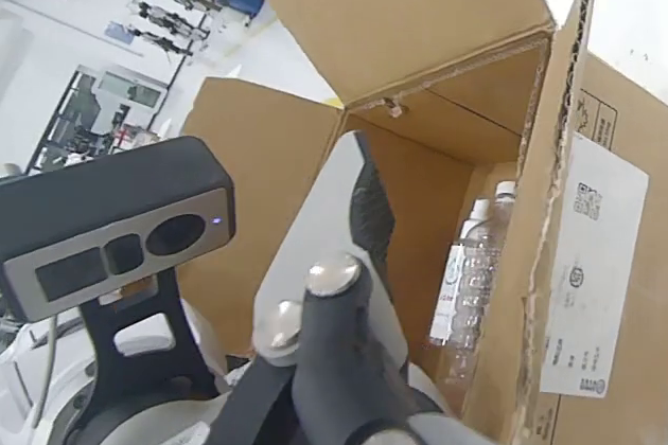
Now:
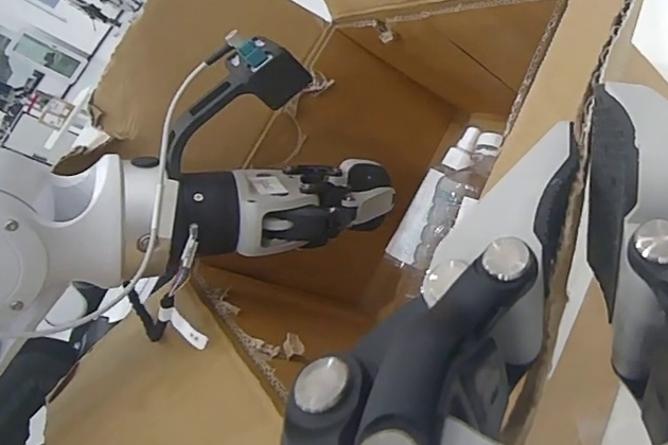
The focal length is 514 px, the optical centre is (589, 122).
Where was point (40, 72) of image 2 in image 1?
[126, 105]
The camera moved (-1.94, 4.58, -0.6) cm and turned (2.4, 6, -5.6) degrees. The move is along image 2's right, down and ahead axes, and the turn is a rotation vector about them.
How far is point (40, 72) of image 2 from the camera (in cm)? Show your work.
Match in image 1: (126, 105)
Lens distortion: too large to triangulate
Depth ≈ 541.4 cm
